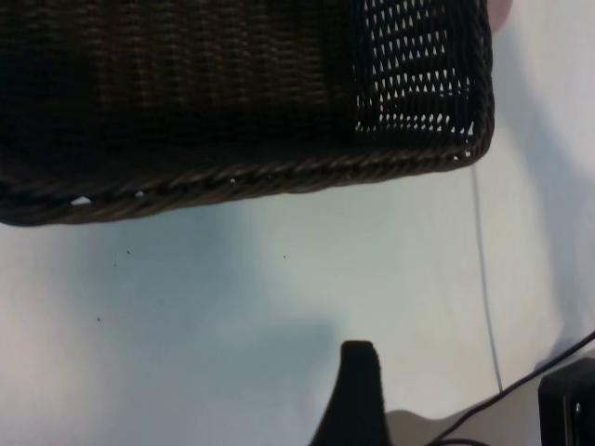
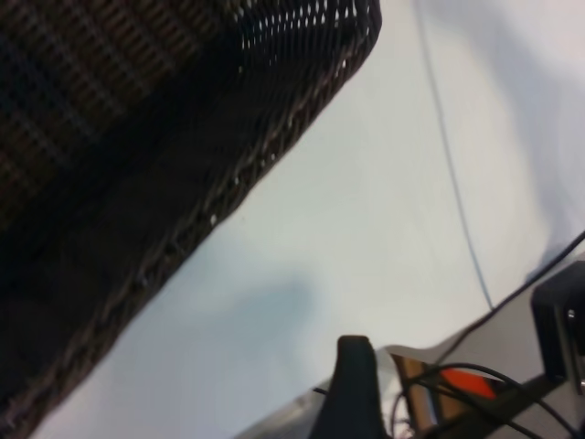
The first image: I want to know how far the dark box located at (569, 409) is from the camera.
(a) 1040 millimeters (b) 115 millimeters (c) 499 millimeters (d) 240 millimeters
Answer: (c) 499 millimeters
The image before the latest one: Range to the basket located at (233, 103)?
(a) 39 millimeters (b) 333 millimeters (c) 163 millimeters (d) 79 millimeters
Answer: (b) 333 millimeters
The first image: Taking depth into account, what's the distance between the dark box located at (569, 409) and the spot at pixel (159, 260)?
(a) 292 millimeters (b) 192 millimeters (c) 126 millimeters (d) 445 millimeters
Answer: (d) 445 millimeters
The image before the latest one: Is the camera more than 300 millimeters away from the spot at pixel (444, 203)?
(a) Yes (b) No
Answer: (a) Yes
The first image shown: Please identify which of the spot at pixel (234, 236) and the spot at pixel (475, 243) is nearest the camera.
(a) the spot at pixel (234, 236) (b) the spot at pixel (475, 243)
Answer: (a) the spot at pixel (234, 236)
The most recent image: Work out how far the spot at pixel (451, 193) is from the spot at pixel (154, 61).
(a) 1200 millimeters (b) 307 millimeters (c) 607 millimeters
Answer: (b) 307 millimeters
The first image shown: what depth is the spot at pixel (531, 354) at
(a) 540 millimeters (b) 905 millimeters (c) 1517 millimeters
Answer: (a) 540 millimeters
